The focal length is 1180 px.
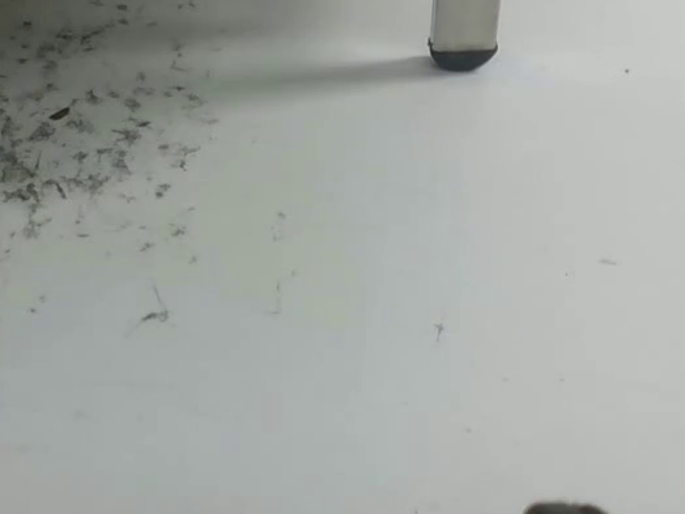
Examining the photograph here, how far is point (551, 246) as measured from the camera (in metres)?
0.343

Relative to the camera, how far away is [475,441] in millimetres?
293

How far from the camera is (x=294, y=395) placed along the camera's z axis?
1.002 feet

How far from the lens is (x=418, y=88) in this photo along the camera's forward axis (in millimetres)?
404

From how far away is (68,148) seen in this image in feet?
1.277

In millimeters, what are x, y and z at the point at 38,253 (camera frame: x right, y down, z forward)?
(-91, -1, 351)

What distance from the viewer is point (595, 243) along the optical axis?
0.344 meters

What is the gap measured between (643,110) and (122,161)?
166 millimetres

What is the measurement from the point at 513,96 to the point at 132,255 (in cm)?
13.7

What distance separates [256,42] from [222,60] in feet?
0.050

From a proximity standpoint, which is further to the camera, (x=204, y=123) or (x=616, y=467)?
(x=204, y=123)

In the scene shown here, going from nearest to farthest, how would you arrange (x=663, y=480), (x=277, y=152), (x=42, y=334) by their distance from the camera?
(x=663, y=480) → (x=42, y=334) → (x=277, y=152)

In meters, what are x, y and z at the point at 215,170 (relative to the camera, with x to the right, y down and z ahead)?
(-0.040, -0.028, 0.376)

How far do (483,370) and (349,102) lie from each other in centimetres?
12.6

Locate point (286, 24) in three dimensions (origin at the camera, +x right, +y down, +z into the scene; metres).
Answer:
(-0.021, -0.085, 0.438)

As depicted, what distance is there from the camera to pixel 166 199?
1.202 ft

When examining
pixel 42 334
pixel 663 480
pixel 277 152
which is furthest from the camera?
pixel 277 152

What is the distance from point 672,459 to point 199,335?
4.90 inches

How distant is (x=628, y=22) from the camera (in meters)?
0.424

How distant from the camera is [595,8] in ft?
1.420

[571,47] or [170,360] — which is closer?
[170,360]

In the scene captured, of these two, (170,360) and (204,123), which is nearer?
(170,360)

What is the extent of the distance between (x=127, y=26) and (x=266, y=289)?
15.8cm
